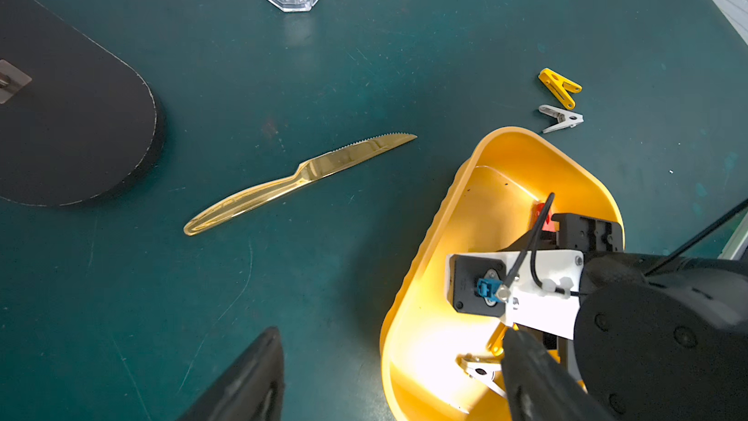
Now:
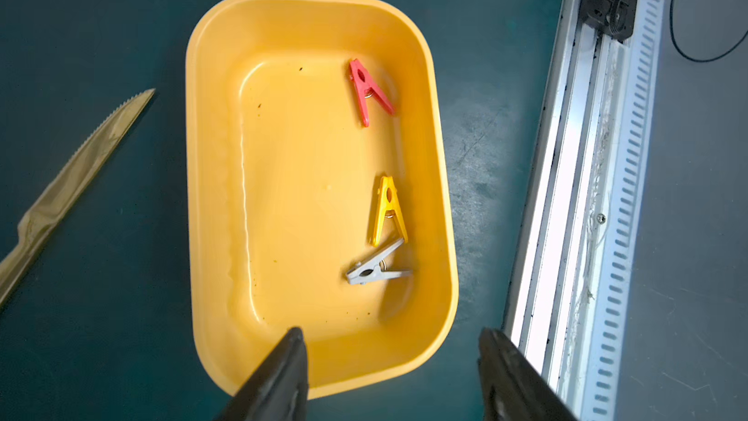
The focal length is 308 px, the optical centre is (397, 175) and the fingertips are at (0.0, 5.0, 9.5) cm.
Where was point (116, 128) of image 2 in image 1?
[385, 143]
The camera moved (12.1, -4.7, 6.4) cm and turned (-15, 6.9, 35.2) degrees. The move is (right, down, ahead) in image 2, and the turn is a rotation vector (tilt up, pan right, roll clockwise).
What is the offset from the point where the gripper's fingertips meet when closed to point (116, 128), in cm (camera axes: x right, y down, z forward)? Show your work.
Match in image 1: (385, 143)
Lens distortion: small
Without the rotation = (385, 143) rotated by (15, -6.9, -35.2) degrees = (305, 87)
Shift in x = 305 − 116 = 189 px
Pixels from centre = 305 − 397 = -92 px
Depth = (focal length × move right − pixels from centre × move ahead) ÷ shift = (308 × 12.1 − (-92) × 6.4) ÷ 189 = (3726.8 − (-588.8)) ÷ 189 = 4315.6 ÷ 189 = 22.8 cm
Right of the camera ≈ -20.9 cm
Down from the camera ≈ -3.3 cm
Offset = (right, down, depth) − fingertips = (-20.9, -3.3, 22.8) − (0.0, 5.0, 9.5) = (-20.9, -8.3, 13.3) cm
Would the fingertips close on that exact spot? no
